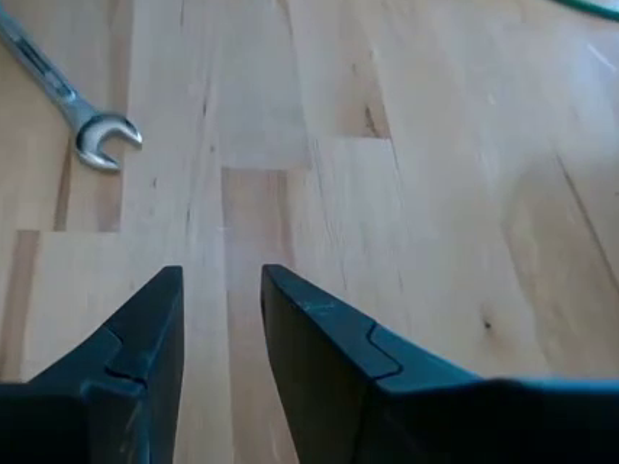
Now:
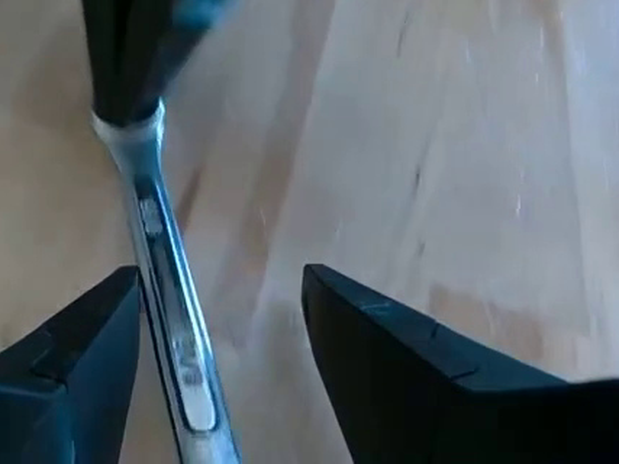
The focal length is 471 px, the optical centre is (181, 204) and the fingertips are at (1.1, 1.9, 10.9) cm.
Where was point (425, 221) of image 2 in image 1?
[212, 128]
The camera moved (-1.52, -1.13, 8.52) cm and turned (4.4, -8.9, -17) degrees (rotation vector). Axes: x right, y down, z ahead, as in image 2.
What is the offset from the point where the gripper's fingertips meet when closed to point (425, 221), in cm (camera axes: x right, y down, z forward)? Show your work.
Match in image 1: (212, 128)
Lens distortion: small
Corrected for the turn = (212, 128) rotated by (-4.4, 8.9, 17) degrees = (301, 186)
Shift in x = 301 - 425 = -124 px
Pixels from centre = 301 - 181 = 120 px
Depth = (focal length · move right - pixels from centre · move ahead) / shift = (471 · (-1.52) - 120 · 8.52) / (-124) = (-715.92 - 1022.4) / (-124) = -1738.32 / (-124) = 14.0 cm
Right of the camera = (x - centre x) · depth / focal length = (425 - 181) · 14.0 / 471 = 7.3 cm
Down from the camera = (y - centre y) · depth / focal length = (221 - 204) · 14.0 / 471 = 0.5 cm
From the fingertips = (right, down, depth) - fingertips = (7.3, 0.5, 14.0) - (1.1, 1.9, 10.9) = (6.2, -1.4, 3.1) cm
Would closing now pinch that exact spot? no
